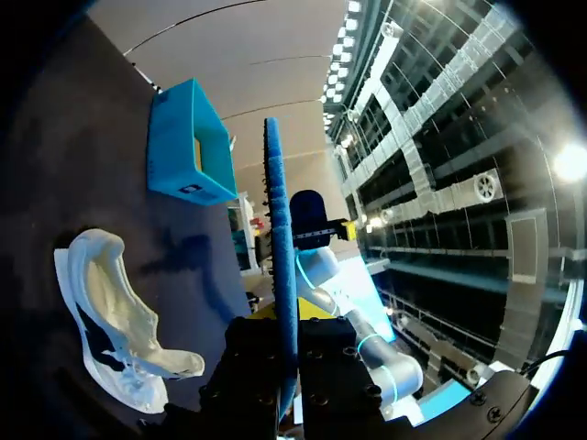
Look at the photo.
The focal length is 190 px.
Along the viewing direction, how far away is point column 406, row 335? Reply in plain English. Close to 5.37 metres.
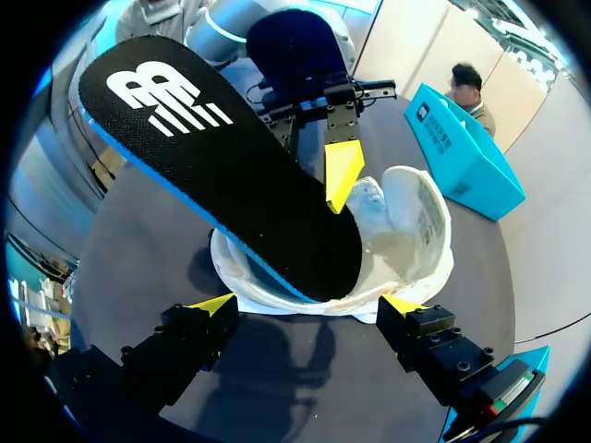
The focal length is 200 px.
Along the viewing direction, how far away is point column 418, row 161? Reply in plain English. Close to 0.39 metres.
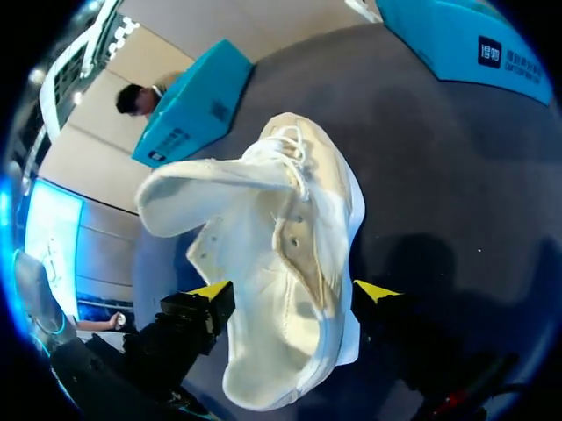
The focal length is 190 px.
Along the viewing direction, how far away is point column 210, row 246? Reply in plain English. Close to 0.12 metres.
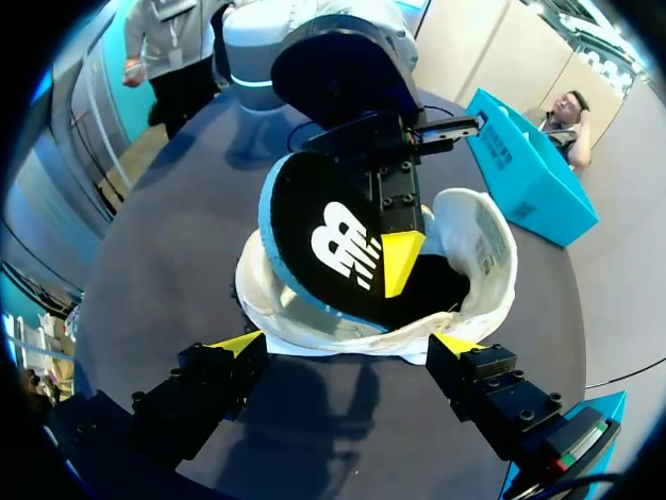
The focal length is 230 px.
Along the viewing direction, how far away is point column 417, row 75? Reply in plain English. Close to 1.34 metres.
